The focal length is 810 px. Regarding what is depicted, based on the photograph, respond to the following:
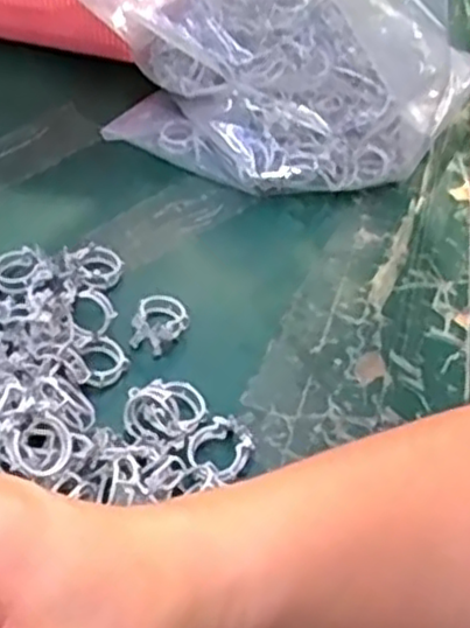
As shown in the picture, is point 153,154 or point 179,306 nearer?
point 179,306

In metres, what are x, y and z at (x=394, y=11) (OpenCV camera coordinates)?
(0.096, -0.181, 0.480)

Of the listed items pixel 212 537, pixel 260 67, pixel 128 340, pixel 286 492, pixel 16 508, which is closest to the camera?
pixel 16 508

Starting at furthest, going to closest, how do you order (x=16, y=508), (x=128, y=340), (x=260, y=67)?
(x=260, y=67), (x=128, y=340), (x=16, y=508)

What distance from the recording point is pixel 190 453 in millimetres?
362

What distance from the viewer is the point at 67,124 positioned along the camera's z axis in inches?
20.45

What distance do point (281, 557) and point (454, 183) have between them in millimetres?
333

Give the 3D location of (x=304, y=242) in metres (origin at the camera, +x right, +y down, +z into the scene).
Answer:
(0.040, -0.042, 0.472)

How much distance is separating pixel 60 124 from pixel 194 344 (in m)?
0.203

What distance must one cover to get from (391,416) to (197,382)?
3.63 inches

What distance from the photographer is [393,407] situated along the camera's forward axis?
0.400m

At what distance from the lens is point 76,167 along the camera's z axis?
491 millimetres

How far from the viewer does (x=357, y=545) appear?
0.267 metres

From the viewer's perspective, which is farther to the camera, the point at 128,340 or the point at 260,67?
the point at 260,67

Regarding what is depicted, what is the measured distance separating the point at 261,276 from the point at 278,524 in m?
0.208

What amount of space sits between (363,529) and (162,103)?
12.97 inches

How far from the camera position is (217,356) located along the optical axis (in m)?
0.405

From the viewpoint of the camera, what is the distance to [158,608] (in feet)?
0.730

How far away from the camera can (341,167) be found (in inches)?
19.21

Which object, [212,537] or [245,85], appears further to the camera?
[245,85]

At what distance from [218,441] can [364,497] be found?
4.25 inches

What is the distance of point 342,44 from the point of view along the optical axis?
1.698ft

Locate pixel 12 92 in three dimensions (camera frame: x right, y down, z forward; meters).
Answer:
(-0.154, -0.153, 0.540)
